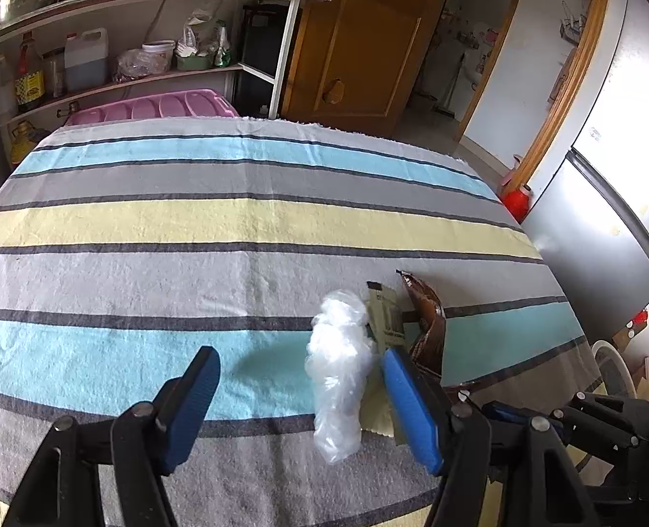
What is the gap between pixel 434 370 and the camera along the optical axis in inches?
5.22

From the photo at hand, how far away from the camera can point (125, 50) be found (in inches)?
25.26

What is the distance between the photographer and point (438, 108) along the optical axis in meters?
2.905

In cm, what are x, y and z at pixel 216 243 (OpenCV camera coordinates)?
(-6.4, -1.2, 16.8)

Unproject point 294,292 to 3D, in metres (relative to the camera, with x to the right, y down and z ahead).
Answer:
(-0.017, 0.016, 0.160)

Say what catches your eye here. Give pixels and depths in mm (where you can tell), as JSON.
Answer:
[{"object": "fridge", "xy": [615, 208]}, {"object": "sachet", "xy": [383, 318], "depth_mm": 138}, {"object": "white bin", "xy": [610, 371]}, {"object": "wooden door", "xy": [362, 41], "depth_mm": 973}, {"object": "crumpled clear plastic bag", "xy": [338, 366]}, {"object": "metal shelf rack", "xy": [161, 31]}]

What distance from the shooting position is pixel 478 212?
11.57 inches

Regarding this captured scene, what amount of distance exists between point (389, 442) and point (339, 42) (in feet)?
4.121

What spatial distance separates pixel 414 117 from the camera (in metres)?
2.418

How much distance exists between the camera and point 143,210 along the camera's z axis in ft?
0.556

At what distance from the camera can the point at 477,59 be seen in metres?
2.520

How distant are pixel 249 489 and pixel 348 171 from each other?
257 mm

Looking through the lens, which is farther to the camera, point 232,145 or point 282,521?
point 232,145

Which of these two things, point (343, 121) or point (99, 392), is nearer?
point (99, 392)

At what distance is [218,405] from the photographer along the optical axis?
0.109m

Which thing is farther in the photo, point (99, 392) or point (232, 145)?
point (232, 145)

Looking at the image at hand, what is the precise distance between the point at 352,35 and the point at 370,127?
1.820 feet

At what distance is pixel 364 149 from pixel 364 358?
25.8cm
